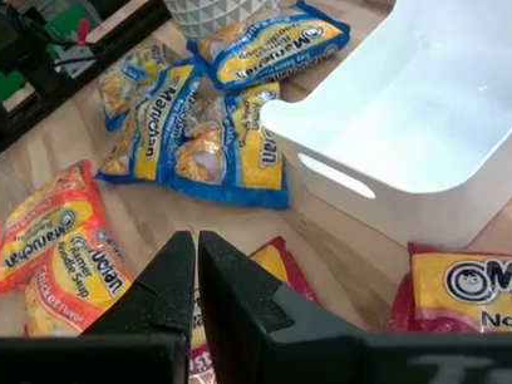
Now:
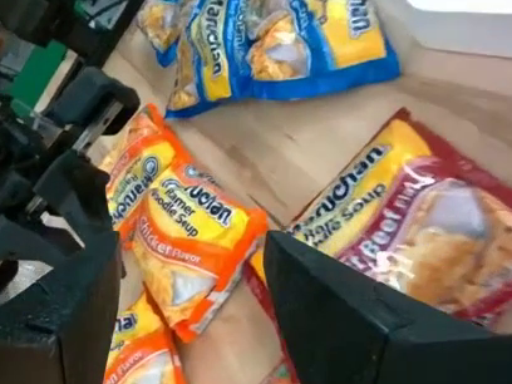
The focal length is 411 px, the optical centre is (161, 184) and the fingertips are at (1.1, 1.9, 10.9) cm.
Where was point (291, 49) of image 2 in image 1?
[212, 158]
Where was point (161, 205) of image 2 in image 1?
[63, 259]
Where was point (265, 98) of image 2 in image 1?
[181, 192]
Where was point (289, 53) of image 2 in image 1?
[209, 161]
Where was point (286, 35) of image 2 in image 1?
[212, 145]
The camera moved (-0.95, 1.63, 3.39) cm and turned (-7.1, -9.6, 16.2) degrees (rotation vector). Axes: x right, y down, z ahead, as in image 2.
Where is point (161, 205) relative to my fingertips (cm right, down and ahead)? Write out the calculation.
In image 1: (63, 259)
Lens distortion: small
Corrected for the turn = (63, 259) rotated by (7.1, 9.6, -16.2) degrees = (151, 221)
Parallax in y = 221 - 205 = 16 px
Pixels from centre = 221 - 184 = 37 px
Depth = (focal length × move down - pixels from centre × move ahead) / parallax = (411 × 1.63 - 37 × 3.39) / 16 = (669.93 - 125.43) / 16 = 544.5 / 16 = 34.0 cm
Right of the camera = (x - centre x) × depth / focal length = (161 - 161) × 34.0 / 411 = 0.0 cm
Down from the camera = (y - centre y) × depth / focal length = (205 - 184) × 34.0 / 411 = 1.7 cm
From the fingertips = (right, down, depth) - fingertips = (0.0, 1.7, 34.0) - (1.1, 1.9, 10.9) = (-1.1, -0.2, 23.1) cm
Would the fingertips close on that exact spot? no
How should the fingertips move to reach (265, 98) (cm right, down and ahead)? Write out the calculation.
In image 1: (181, 192)
Lens distortion: small
Corrected for the turn = (181, 192) rotated by (7.1, 9.6, -16.2) degrees = (245, 125)
Parallax in y = 125 - 98 = 27 px
Pixels from centre = 125 - 184 = -59 px
Depth = (focal length × move down - pixels from centre × move ahead) / parallax = (411 × 1.63 - (-59) × 3.39) / 27 = (669.93 - (-200.01)) / 27 = 869.94 / 27 = 32.2 cm
Right of the camera = (x - centre x) × depth / focal length = (265 - 161) × 32.2 / 411 = 8.1 cm
Down from the camera = (y - centre y) × depth / focal length = (98 - 184) × 32.2 / 411 = -6.7 cm
From the fingertips = (right, down, depth) - fingertips = (8.1, -6.7, 32.2) - (1.1, 1.9, 10.9) = (7.0, -8.6, 21.3) cm
Would the fingertips close on that exact spot? no
